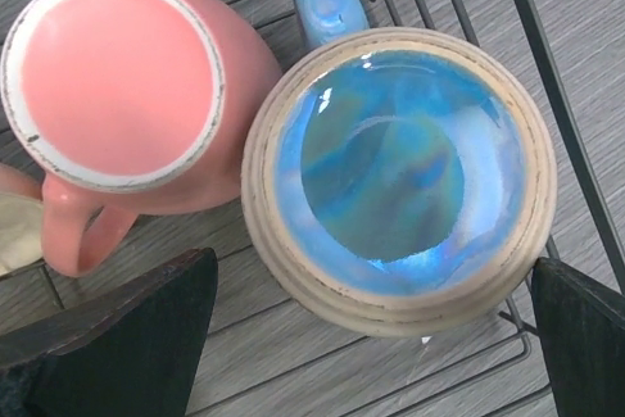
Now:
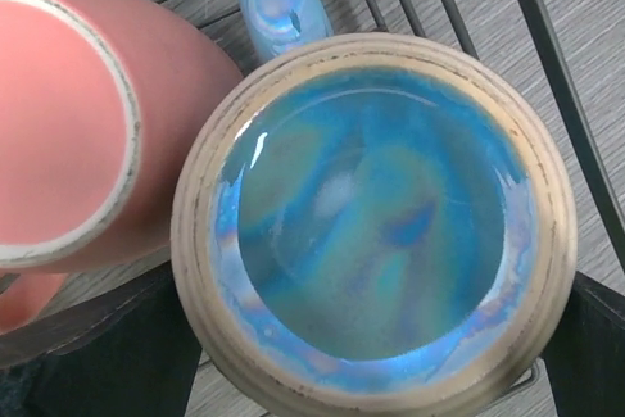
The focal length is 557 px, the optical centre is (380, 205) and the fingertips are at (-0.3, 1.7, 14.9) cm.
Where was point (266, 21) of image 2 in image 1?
[318, 17]
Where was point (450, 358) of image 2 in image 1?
[455, 272]
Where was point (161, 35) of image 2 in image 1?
[235, 27]
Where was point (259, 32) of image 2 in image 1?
[313, 26]
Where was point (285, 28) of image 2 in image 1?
[333, 24]
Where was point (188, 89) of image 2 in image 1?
[252, 69]
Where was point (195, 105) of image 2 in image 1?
[258, 82]
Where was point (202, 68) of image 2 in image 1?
[260, 57]
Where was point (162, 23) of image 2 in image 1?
[234, 19]
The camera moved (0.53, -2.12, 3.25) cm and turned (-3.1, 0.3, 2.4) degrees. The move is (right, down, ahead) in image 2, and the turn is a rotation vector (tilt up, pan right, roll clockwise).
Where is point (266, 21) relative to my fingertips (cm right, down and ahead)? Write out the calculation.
In image 1: (318, 17)
Lens distortion: small
Without the rotation = (318, 17) rotated by (3.1, -0.3, -2.4) degrees = (305, -14)
Shift in x = 305 - 266 = 39 px
Pixels from centre = 305 - 380 = -75 px
Depth = (focal length × move right - pixels from centre × move ahead) / shift = (557 × 0.53 - (-75) × 3.25) / 39 = (295.21 - (-243.75)) / 39 = 538.96 / 39 = 13.8 cm
Right of the camera = (x - centre x) × depth / focal length = (266 - 380) × 13.8 / 557 = -2.8 cm
Down from the camera = (y - centre y) × depth / focal length = (21 - 205) × 13.8 / 557 = -4.6 cm
From the fingertips = (right, down, depth) - fingertips = (-2.8, -4.6, 13.8) - (-0.3, 1.7, 14.9) = (-2.5, -6.3, -1.1) cm
Between the fingers? no
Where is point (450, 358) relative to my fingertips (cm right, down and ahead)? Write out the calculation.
In image 1: (455, 272)
Lens distortion: small
Without the rotation = (455, 272) rotated by (3.1, -0.3, -2.4) degrees = (454, 238)
Shift in y = 238 - 358 = -120 px
Pixels from centre = 238 - 205 = 33 px
Depth = (focal length × move down - pixels from centre × move ahead) / shift = (557 × (-2.12) - 33 × 3.25) / (-120) = (-1180.84 - 107.25) / (-120) = -1288.09 / (-120) = 10.7 cm
Right of the camera = (x - centre x) × depth / focal length = (450 - 380) × 10.7 / 557 = 1.3 cm
Down from the camera = (y - centre y) × depth / focal length = (358 - 205) × 10.7 / 557 = 2.9 cm
From the fingertips = (right, down, depth) - fingertips = (1.3, 2.9, 10.7) - (-0.3, 1.7, 14.9) = (1.6, 1.2, -4.2) cm
Between the fingers? no
